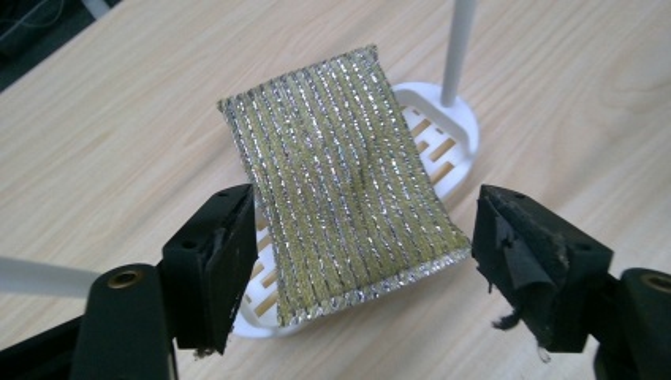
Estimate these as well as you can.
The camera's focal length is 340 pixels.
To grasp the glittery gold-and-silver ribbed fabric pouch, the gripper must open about 3.2 in.
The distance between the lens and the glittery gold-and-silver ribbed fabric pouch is 6.3 in.
